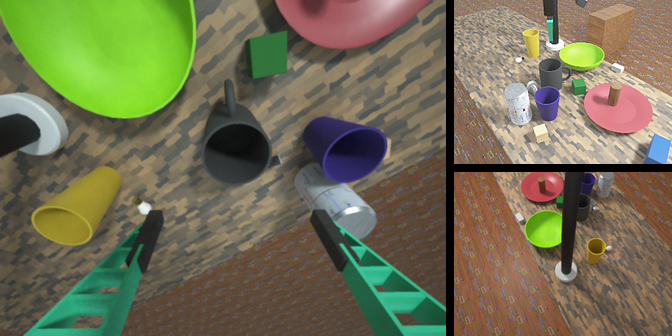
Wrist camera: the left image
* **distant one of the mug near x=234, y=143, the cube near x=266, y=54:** mug
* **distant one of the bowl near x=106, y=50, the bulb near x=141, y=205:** bulb
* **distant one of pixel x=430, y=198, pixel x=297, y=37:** pixel x=430, y=198
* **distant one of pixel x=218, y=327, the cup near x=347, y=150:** pixel x=218, y=327
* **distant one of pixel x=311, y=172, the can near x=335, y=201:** pixel x=311, y=172
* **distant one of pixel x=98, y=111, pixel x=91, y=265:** pixel x=91, y=265
